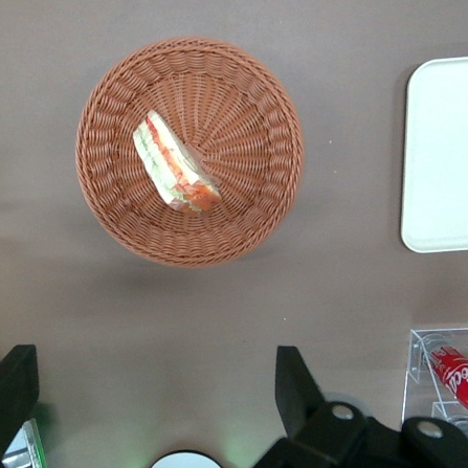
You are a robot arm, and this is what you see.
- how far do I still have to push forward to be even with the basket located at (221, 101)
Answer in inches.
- 16.1in
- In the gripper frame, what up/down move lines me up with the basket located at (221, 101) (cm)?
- up: 14.9cm
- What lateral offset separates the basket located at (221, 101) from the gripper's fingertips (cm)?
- right: 5.6cm
